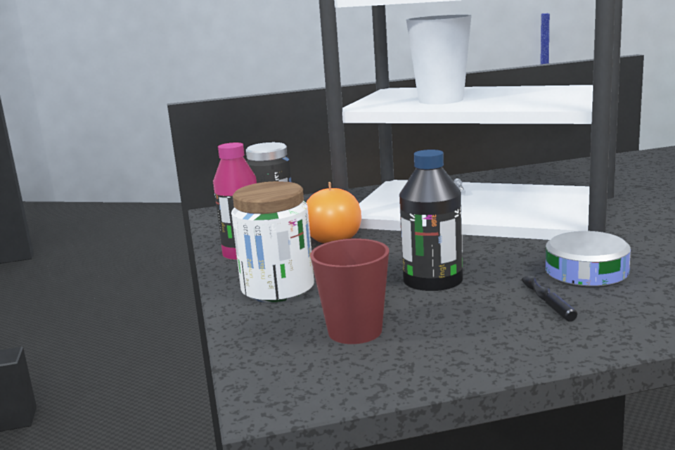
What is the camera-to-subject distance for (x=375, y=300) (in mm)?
682

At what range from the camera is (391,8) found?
3911mm

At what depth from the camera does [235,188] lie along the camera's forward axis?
35.39 inches

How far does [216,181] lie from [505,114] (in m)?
0.35

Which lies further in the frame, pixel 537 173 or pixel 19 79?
pixel 19 79

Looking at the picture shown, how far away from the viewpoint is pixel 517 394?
23.91 inches

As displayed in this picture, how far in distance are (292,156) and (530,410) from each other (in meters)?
0.88

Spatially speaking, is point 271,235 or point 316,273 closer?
point 316,273

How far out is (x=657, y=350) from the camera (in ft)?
2.11

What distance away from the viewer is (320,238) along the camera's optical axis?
3.062 feet

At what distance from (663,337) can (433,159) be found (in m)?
0.27

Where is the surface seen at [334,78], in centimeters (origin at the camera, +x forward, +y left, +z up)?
(94.4, 0.4, 18.4)

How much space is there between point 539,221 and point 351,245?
32.0 centimetres

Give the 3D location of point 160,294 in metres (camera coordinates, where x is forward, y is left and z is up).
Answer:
(3.255, 0.763, -0.299)

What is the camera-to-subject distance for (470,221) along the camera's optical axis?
3.145ft

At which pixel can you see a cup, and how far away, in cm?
(439,56), 93.8 cm

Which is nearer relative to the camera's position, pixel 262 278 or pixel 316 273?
pixel 316 273

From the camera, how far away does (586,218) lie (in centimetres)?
93.7
